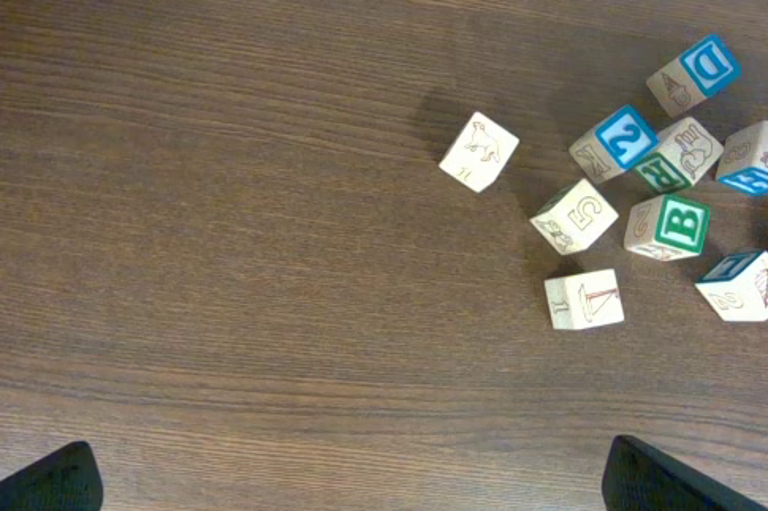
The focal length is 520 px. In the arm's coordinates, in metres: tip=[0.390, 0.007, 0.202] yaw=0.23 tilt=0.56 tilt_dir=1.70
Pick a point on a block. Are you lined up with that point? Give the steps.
Block: at (746, 287)
Spot straight below the gripper: (330, 377)
Error right in the image ≈ 0.241 m
Error up in the image ≈ 0.055 m
Image right, in the arm's axes = (cos(yaw), sin(yaw)) = (cos(0.23), sin(0.23)) = (0.974, 0.228)
Image up, in the arm's axes = (-sin(yaw), cos(yaw)) = (-0.228, 0.974)
Move = error right × image right + error up × image up = 0.241 × (0.974, 0.228) + 0.055 × (-0.228, 0.974) = (0.222, 0.109) m
Target = tip + move = (0.390, 0.007) + (0.222, 0.109) = (0.612, 0.116) m
Length of the move = √(0.222² + 0.109²) = 0.247 m
Lined up (within 0.02 m)? 0.247 ≥ 0.02, so no
